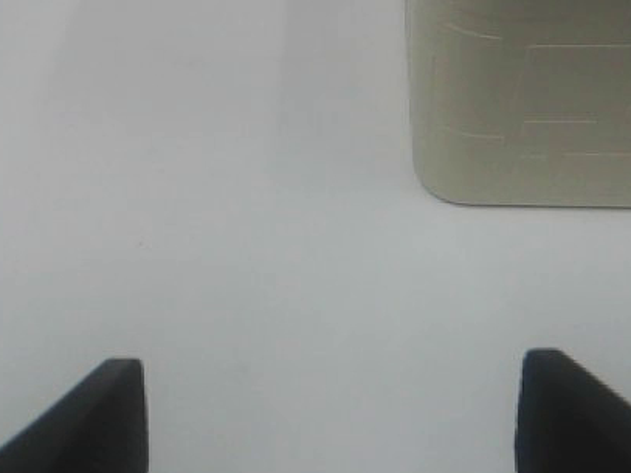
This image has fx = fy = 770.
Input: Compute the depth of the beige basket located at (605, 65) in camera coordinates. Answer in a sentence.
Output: That's 345 millimeters.
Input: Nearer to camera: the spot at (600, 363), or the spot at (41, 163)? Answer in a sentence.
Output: I'd say the spot at (600, 363).
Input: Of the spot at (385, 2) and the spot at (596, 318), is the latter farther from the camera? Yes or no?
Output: no
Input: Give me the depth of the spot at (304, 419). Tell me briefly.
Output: 370 millimeters from the camera.
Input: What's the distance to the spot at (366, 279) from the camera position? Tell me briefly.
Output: About 417 millimeters from the camera.
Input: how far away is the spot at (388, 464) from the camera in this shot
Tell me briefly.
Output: Approximately 355 millimeters.
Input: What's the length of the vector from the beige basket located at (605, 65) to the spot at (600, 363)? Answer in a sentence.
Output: They're about 144 millimeters apart.
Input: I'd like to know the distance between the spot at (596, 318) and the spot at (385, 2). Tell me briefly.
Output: 287 millimeters or so.
